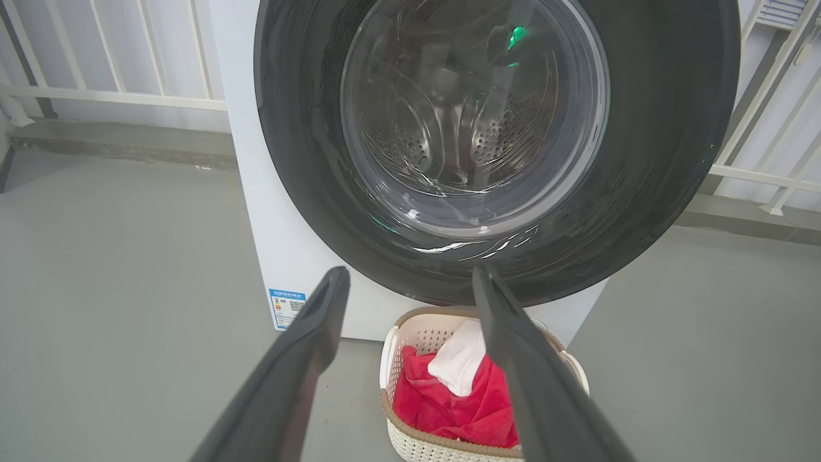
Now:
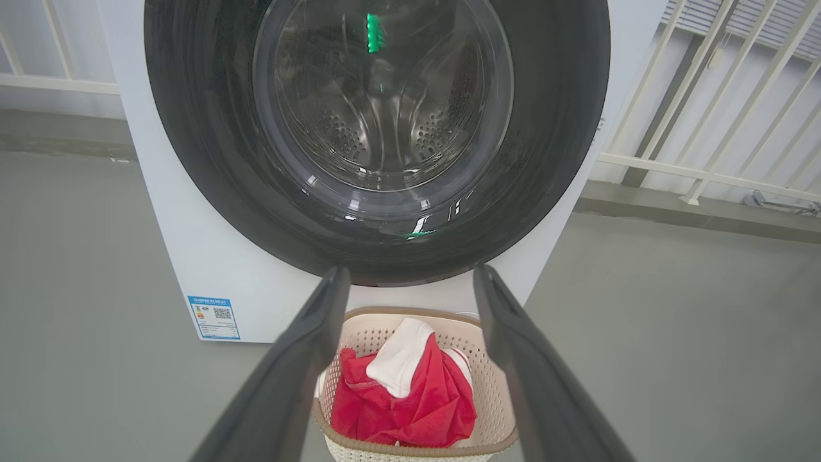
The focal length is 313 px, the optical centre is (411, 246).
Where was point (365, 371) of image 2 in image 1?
[427, 369]
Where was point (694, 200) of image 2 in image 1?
[777, 210]
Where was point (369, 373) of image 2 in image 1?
[431, 371]
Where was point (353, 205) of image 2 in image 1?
[415, 211]
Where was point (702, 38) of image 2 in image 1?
[787, 33]
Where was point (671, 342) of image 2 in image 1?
[748, 363]
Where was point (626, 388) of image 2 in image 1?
[697, 409]
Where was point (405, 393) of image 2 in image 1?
[466, 392]
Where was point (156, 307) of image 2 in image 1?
[239, 298]
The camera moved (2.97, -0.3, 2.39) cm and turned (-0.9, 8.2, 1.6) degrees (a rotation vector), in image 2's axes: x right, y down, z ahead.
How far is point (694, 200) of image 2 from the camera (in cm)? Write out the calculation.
In image 1: (777, 210)
Lens distortion: too large to triangulate
Estimated depth ≈ 146.1 cm
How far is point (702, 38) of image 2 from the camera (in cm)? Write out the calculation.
In image 1: (787, 33)
Lens distortion: too large to triangulate
Estimated depth ≈ 112.7 cm
